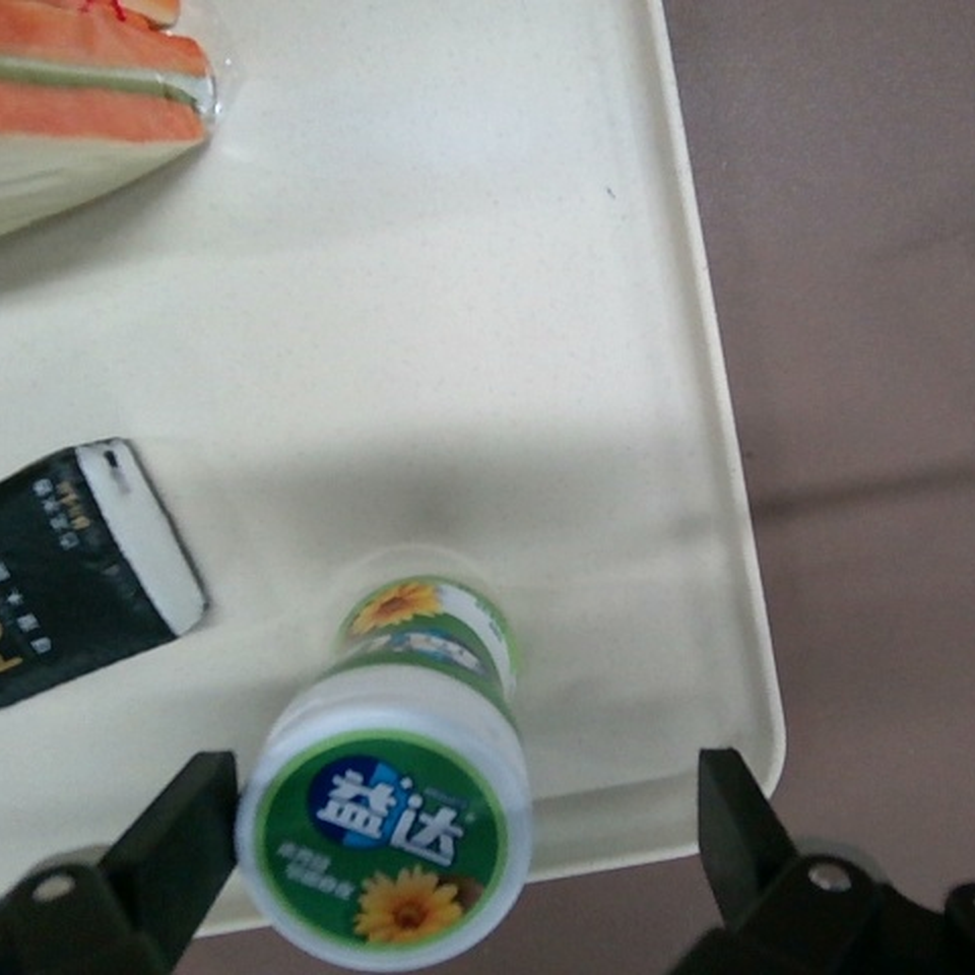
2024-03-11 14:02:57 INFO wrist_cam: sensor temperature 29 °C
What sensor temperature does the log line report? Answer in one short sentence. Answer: The log line reports a sensor temperature of 29 °C.
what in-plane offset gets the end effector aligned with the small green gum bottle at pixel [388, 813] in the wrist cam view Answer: left: 0.014m, down: 0.001m
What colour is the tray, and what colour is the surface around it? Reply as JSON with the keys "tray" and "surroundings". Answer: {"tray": "off-white", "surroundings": "greyish brown"}
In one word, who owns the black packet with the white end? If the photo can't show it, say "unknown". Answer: Unknown
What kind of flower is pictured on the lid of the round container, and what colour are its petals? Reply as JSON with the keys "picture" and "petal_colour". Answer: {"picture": "daisy-like flower", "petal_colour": "yellow"}
